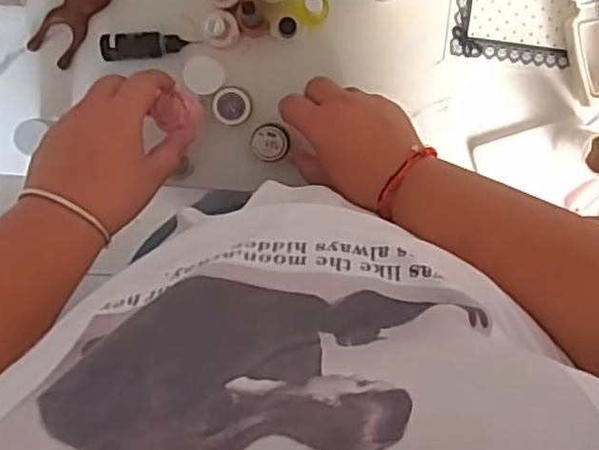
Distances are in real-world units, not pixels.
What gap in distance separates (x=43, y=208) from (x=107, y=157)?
58mm

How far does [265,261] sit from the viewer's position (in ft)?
1.174

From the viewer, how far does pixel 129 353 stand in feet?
0.927

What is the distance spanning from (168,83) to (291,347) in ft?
1.083

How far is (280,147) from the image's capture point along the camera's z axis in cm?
59.3

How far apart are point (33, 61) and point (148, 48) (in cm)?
10.0

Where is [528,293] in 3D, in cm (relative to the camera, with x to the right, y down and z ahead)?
(14.7, 4.3, 41.6)

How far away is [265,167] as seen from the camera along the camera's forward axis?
23.68 inches

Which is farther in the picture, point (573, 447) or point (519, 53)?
point (519, 53)

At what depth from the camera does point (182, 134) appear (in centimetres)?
55.2

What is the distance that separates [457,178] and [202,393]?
0.945 ft

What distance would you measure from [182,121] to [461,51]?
261mm

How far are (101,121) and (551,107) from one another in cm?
39.8

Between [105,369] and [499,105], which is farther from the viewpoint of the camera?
[499,105]

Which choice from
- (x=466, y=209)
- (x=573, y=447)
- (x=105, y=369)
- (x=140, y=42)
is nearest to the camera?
(x=573, y=447)

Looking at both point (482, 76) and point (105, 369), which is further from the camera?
point (482, 76)

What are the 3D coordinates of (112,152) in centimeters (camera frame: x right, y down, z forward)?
(-13.2, -5.5, 50.6)

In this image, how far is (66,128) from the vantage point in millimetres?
516

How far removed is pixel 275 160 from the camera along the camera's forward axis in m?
0.598

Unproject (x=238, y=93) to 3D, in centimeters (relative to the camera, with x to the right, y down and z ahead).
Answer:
(-5.0, -11.6, 58.7)

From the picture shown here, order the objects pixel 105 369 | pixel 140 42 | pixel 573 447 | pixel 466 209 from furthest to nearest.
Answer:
1. pixel 140 42
2. pixel 466 209
3. pixel 105 369
4. pixel 573 447

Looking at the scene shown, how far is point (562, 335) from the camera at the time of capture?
0.391m

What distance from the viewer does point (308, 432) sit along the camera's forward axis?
210 mm
